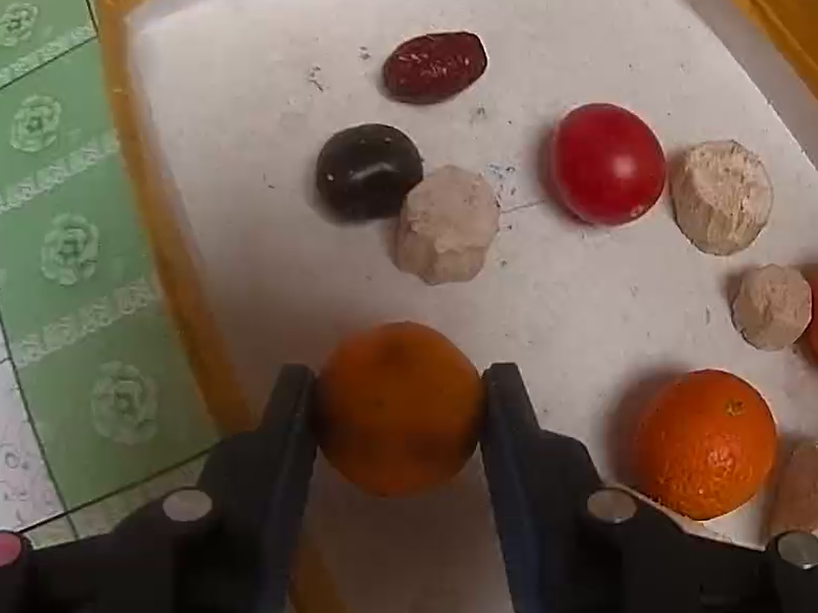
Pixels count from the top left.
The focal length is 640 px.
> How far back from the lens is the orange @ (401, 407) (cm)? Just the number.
10.3
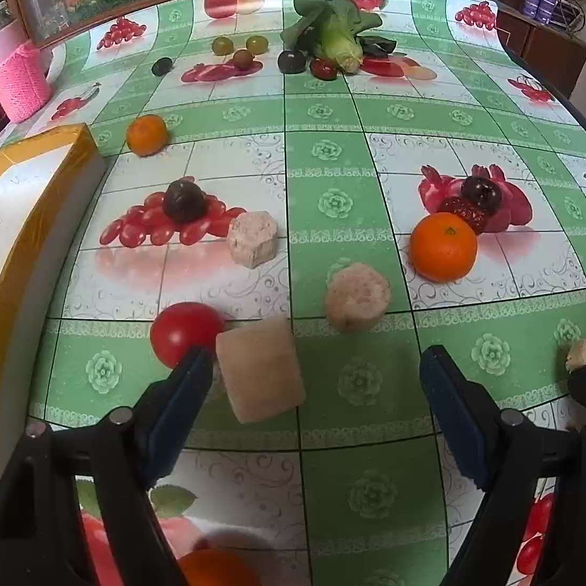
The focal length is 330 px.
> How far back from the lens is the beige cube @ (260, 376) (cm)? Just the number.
10.5
